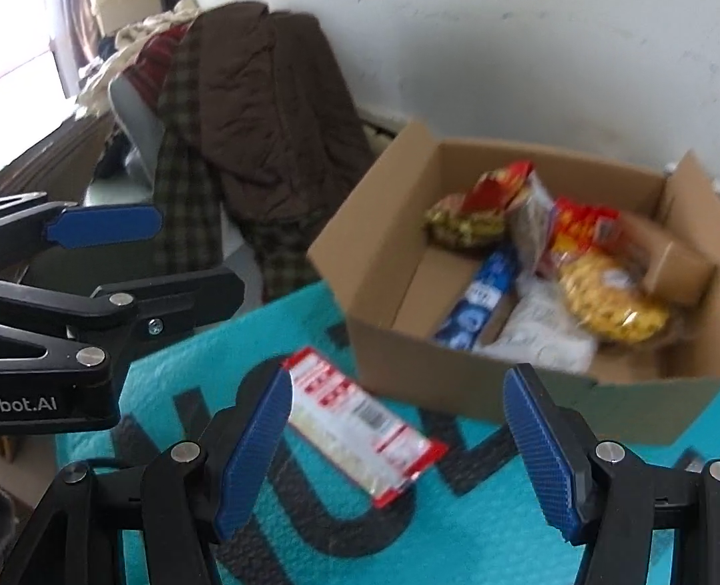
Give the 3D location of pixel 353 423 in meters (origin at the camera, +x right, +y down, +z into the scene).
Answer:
(-0.006, 0.088, 0.267)

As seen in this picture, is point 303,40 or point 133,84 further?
point 303,40

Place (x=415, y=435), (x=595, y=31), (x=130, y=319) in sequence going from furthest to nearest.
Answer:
(x=595, y=31) > (x=415, y=435) > (x=130, y=319)

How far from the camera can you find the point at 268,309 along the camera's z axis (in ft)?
1.176

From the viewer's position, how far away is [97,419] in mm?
78

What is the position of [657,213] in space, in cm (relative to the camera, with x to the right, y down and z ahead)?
(29.0, -7.3, 32.0)

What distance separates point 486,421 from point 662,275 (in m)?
0.155

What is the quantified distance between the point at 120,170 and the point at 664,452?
6.038ft

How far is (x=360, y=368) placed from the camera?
27.0cm

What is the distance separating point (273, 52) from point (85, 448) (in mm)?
729

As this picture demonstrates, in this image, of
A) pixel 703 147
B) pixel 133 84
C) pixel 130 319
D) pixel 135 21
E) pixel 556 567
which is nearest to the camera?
pixel 130 319

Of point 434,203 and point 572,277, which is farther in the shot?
point 434,203

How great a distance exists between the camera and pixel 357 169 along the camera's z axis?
856 mm

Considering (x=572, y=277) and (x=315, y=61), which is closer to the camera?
(x=572, y=277)

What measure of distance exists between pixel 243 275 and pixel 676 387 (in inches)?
29.54

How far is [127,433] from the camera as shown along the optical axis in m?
0.272

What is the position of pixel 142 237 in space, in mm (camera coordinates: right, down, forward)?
(-108, -25, 182)

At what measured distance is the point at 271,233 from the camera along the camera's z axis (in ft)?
2.613

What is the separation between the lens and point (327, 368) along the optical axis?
1.002 ft

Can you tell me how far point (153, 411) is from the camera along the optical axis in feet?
0.945

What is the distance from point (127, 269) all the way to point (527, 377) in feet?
3.203

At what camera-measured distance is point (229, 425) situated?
0.295 feet

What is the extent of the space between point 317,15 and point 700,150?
39.78 inches
